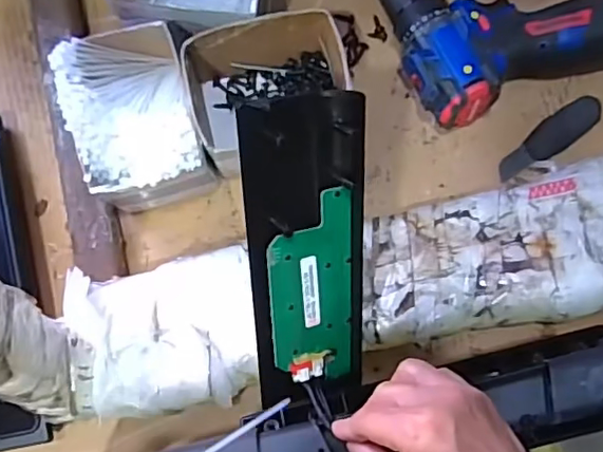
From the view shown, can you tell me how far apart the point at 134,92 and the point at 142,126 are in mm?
41

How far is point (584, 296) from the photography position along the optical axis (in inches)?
17.57

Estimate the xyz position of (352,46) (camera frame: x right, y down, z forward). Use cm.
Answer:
(4.5, -15.5, 54.8)

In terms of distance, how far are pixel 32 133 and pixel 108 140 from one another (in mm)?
129

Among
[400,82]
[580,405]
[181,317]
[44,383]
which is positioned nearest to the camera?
[580,405]

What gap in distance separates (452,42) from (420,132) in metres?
0.079

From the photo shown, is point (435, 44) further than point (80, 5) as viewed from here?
No

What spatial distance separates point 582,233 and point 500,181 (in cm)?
8.6

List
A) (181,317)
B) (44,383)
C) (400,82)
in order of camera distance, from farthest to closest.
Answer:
(400,82)
(181,317)
(44,383)

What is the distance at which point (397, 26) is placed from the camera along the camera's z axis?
0.527 metres

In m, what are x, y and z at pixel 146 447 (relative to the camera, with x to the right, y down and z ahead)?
(-0.130, 0.186, 0.499)

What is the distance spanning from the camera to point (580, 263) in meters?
0.455

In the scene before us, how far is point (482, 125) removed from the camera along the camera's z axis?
0.534 meters

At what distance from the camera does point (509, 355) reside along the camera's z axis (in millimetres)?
393

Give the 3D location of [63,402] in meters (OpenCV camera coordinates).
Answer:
(-0.168, 0.126, 0.427)

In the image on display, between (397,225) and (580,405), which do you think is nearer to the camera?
(580,405)

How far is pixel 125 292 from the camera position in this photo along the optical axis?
1.524 ft

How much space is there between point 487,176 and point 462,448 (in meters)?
0.290

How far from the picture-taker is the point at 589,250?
45.9 centimetres

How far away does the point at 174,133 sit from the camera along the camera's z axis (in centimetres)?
46.3

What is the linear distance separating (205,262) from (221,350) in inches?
2.81

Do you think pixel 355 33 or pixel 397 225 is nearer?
pixel 397 225

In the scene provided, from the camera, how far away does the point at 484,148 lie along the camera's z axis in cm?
52.9
